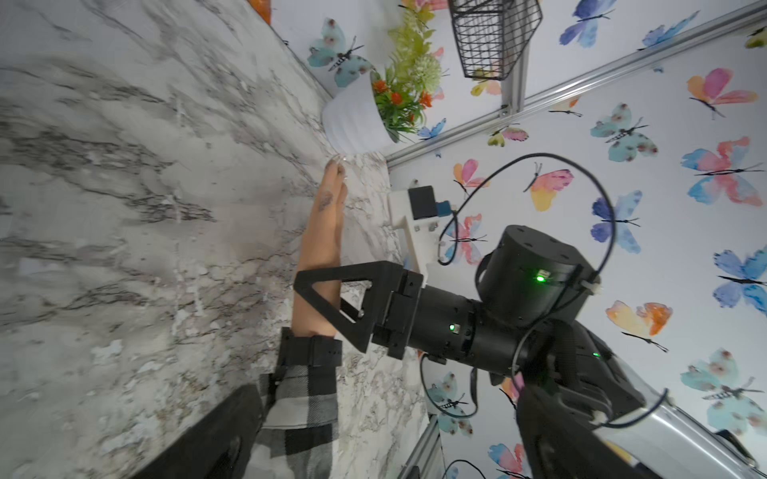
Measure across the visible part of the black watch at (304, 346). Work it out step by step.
True size ≈ 4.8 cm
Opposite edges: (280, 346), (341, 347)
Size in the image = √((341 - 280)² + (347 - 346)²) = 61 px
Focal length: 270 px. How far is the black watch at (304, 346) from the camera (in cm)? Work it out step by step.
Distance = focal length · true size / size in the image = 270 · 4.8 / 61 = 21.2 cm
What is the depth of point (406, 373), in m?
0.67
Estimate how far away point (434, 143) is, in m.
0.85
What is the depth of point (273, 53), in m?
0.43
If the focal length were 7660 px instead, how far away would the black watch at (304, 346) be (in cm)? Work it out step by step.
Distance = focal length · true size / size in the image = 7660 · 4.8 / 61 = 602.8 cm
